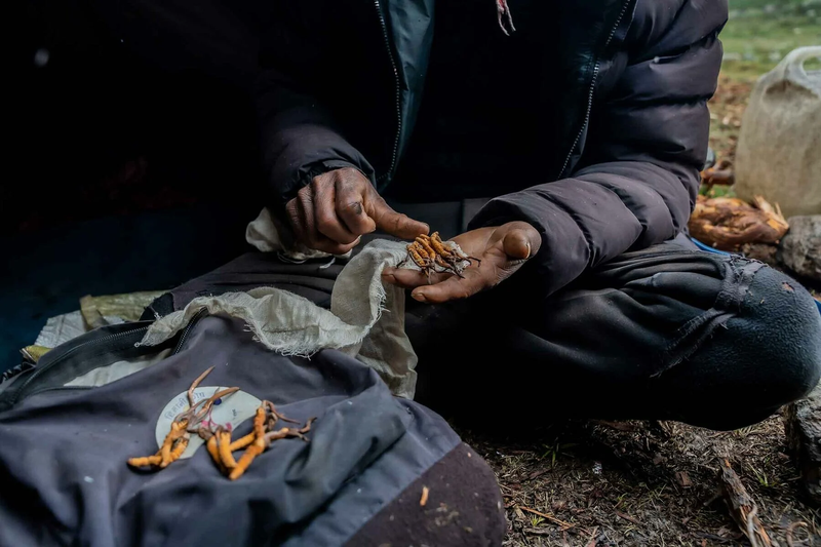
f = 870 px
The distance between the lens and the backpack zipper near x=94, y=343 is 83.7 cm.
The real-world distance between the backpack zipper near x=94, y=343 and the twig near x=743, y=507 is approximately 66.0 cm.
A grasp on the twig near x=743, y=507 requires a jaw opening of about 2.7 cm.
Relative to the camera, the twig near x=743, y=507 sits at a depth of 87.0 cm.
